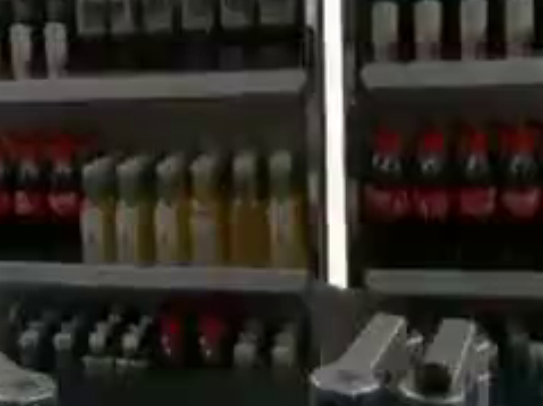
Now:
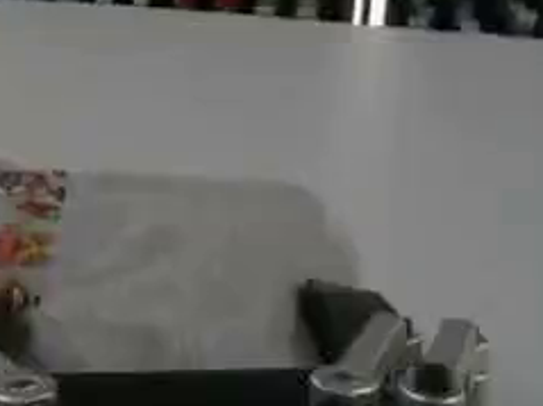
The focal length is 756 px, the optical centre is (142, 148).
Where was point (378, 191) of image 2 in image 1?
out of view
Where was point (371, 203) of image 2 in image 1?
out of view
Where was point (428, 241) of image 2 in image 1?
out of view
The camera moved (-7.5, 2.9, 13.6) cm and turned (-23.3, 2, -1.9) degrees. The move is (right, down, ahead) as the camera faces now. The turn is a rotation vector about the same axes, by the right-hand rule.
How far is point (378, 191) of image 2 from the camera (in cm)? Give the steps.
In image 1: out of view, so can't triangulate
Depth by eye ≈ 32.1 cm
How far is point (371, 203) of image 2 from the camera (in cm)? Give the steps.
In image 1: out of view, so can't triangulate
Depth by eye ≈ 31.4 cm
